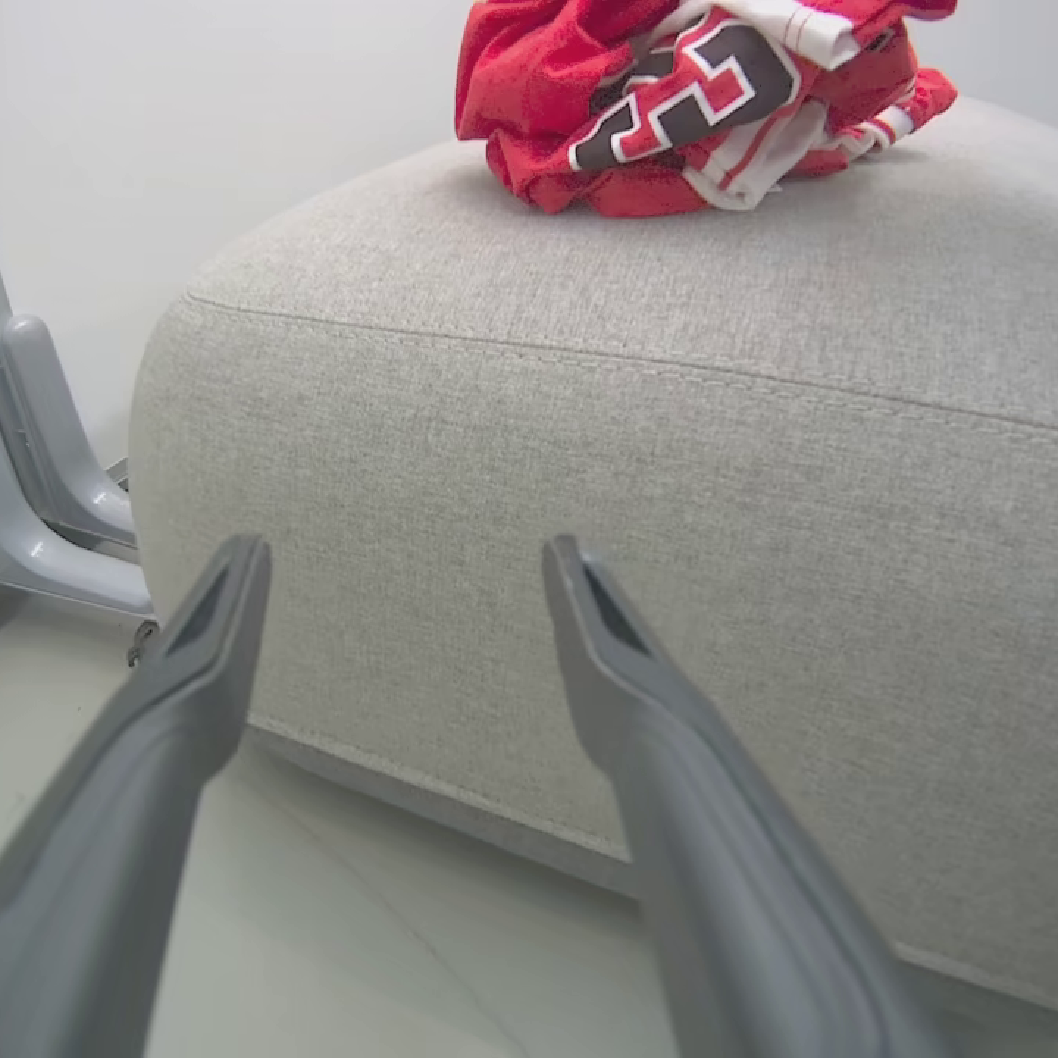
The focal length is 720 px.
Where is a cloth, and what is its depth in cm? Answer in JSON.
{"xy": [644, 105], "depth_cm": 25.5}
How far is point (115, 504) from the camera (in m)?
0.63
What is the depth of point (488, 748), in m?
0.31
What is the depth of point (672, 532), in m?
0.23
